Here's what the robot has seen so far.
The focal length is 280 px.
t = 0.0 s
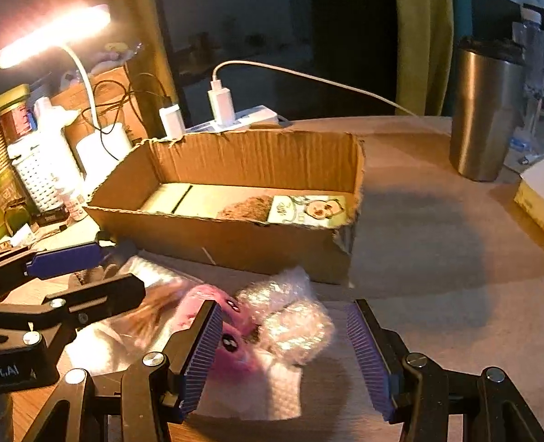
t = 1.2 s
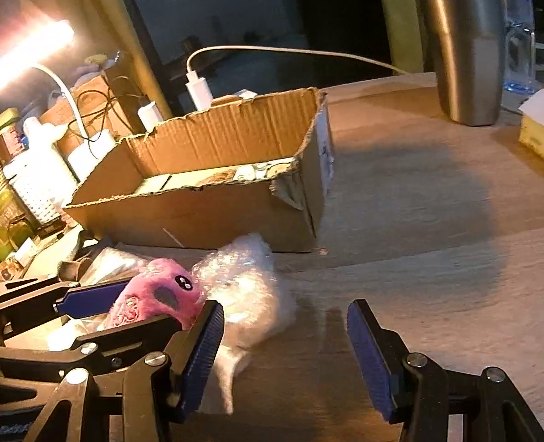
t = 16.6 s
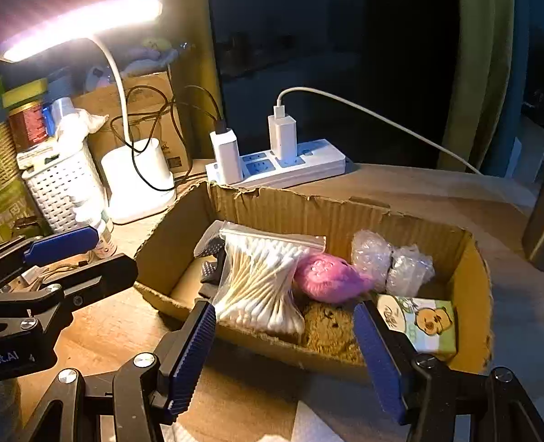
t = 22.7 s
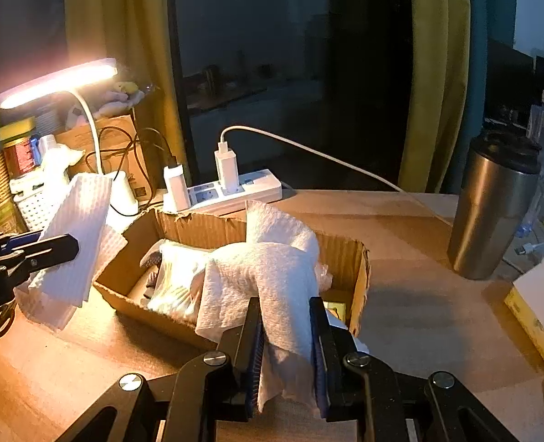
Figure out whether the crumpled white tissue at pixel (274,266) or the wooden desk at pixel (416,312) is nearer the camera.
The crumpled white tissue
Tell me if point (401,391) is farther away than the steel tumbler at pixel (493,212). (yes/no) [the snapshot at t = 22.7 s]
No
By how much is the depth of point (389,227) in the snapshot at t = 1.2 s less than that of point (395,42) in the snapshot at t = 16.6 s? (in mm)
455 mm
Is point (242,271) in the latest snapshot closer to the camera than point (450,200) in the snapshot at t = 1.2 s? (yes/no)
Yes
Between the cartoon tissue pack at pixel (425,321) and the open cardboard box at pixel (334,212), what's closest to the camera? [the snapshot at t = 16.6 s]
The cartoon tissue pack
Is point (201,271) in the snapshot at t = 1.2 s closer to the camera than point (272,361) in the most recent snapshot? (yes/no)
No
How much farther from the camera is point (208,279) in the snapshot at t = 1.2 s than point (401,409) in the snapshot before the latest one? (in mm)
99 mm
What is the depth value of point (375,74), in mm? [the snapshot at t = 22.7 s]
762 mm
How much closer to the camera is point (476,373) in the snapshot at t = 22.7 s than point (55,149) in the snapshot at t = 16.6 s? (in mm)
102 mm
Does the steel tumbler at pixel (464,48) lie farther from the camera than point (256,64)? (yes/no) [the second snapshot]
No
